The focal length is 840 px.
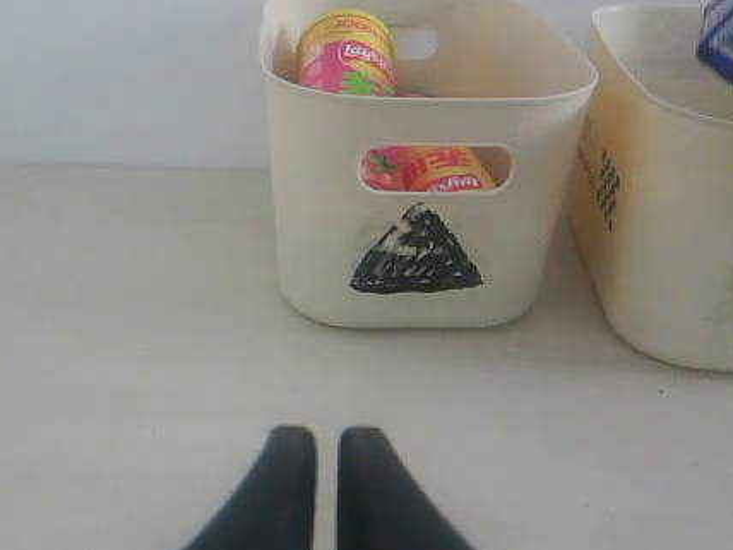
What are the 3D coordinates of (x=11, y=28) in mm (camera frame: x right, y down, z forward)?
(-259, -179, 614)

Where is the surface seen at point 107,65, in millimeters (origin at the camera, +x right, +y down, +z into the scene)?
(-195, -157, 633)

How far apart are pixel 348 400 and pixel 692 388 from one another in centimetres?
18.8

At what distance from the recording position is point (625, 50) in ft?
2.06

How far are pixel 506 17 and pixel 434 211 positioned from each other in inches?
8.89

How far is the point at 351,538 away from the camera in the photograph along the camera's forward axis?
93 mm

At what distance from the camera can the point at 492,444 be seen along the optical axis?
1.362 ft

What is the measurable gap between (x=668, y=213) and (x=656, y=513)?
152mm

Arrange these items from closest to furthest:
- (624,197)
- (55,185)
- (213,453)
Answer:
(213,453) < (624,197) < (55,185)

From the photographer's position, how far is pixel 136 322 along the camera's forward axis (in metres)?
0.49

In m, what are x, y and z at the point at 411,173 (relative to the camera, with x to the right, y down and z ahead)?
(0.026, -0.058, 0.482)

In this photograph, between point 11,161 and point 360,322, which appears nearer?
point 360,322

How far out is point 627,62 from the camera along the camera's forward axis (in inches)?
24.87

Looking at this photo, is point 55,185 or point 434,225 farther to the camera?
point 55,185

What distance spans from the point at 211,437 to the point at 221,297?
128mm

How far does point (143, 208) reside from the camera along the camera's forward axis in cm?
61.4

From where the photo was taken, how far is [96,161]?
2.207 ft

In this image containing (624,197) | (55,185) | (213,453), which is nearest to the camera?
(213,453)

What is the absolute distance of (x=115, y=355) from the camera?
45.8 cm

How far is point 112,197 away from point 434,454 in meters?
0.34

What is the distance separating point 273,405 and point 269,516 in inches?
13.70

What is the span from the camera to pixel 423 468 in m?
0.40
